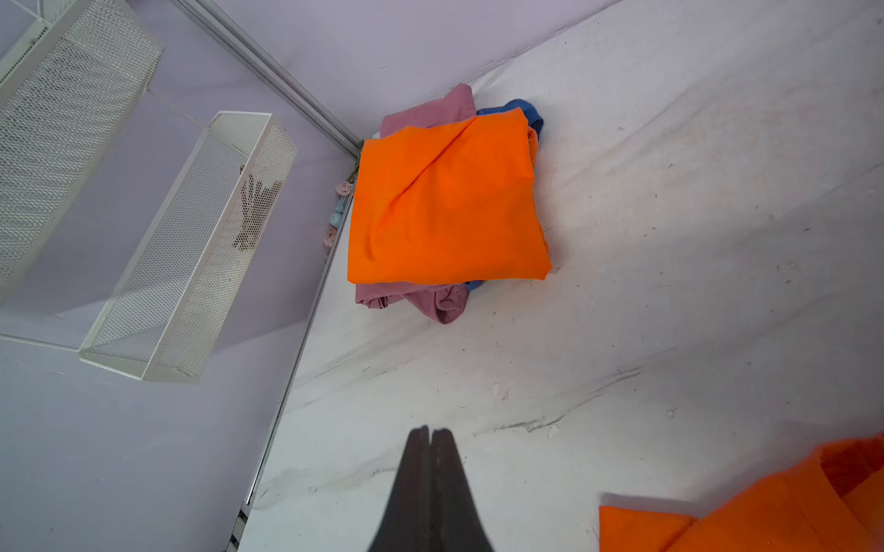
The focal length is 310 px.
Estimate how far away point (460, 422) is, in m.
0.286
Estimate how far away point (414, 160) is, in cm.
32.0
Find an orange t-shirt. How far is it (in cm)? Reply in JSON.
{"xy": [443, 225], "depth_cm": 29.1}
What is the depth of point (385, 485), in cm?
31.0
